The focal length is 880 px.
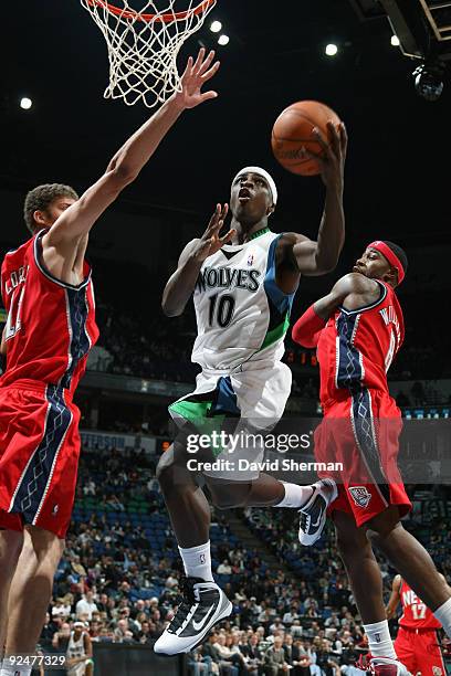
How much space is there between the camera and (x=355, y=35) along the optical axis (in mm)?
16750

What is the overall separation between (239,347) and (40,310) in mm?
1155

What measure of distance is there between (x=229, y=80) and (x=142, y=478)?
10331mm

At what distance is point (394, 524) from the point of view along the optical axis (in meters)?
4.38

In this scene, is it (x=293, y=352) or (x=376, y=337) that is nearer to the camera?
(x=376, y=337)

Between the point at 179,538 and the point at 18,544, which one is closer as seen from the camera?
the point at 18,544

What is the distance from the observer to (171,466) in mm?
4211

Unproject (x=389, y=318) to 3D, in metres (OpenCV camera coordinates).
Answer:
(0.95, -0.11, 5.07)

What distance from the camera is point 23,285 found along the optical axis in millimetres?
3830

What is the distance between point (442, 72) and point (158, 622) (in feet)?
31.2

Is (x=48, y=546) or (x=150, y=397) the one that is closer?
(x=48, y=546)

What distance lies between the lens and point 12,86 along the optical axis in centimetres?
1923

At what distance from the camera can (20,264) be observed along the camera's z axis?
3877 mm

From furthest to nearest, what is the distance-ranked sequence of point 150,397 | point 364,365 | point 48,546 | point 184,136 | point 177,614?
point 150,397, point 184,136, point 364,365, point 177,614, point 48,546

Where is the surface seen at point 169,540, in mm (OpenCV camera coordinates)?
(-1265, 4597, 19844)

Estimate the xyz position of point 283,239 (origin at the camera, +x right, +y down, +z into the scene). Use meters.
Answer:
(0.30, -0.52, 4.57)

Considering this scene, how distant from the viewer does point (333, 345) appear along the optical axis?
4992 millimetres

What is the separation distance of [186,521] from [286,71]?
15.2 metres

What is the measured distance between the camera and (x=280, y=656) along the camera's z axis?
1313cm

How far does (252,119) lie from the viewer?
808 inches

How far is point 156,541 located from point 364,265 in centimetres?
1579

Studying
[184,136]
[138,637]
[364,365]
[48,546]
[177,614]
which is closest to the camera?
[48,546]

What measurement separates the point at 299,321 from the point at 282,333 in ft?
2.41
